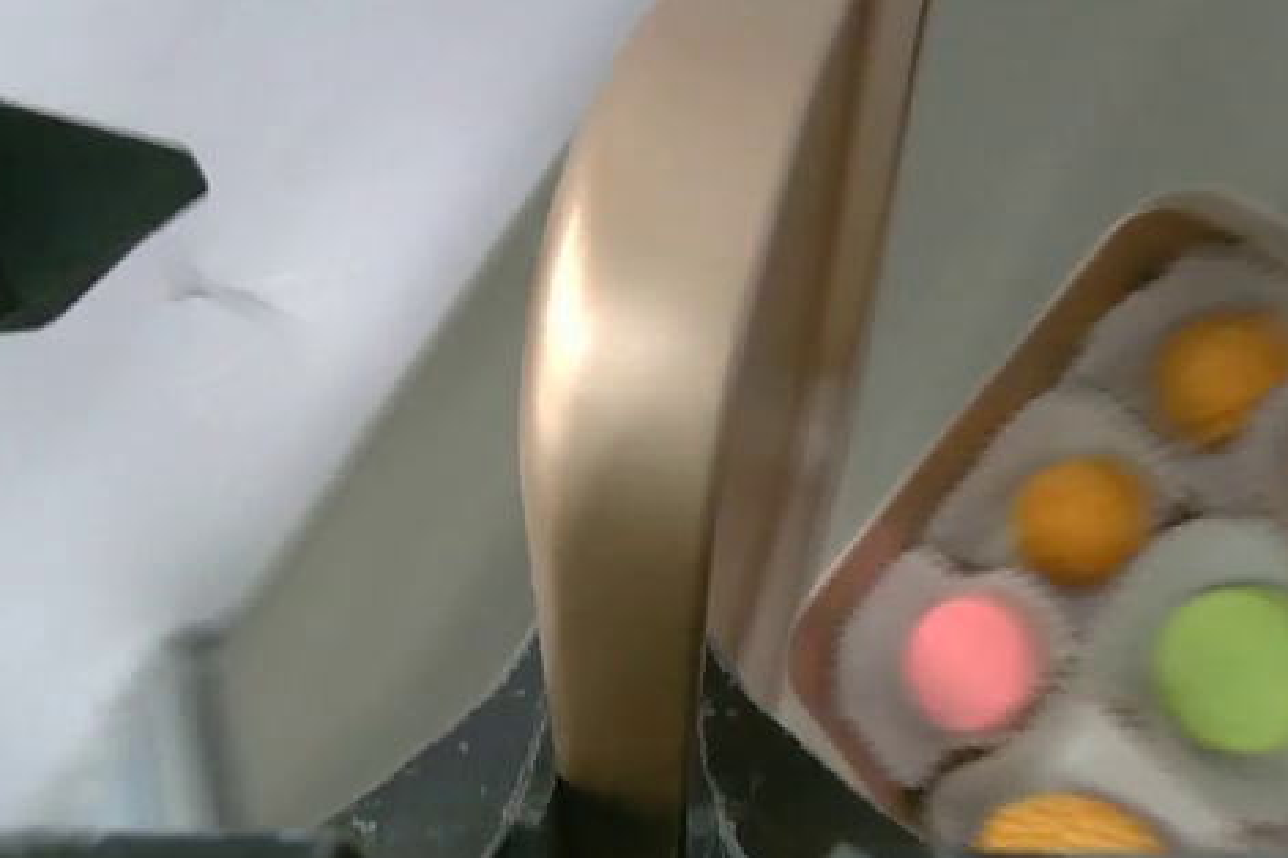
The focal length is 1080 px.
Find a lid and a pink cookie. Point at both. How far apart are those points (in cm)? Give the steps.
Lid: at (720, 209), depth ≈ 7.3 cm
Pink cookie: at (974, 665), depth ≈ 32.9 cm
Offset across the image ≈ 12.0 cm
Depth offset = 32.9 − 7.3 = 25.6 cm
Straight-line distance = √(offset across the image² + depth offset²) = √(12.0² + 25.6²) = 28.3 cm
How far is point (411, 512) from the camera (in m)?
0.595
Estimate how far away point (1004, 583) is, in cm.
32.5
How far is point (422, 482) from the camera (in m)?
0.595
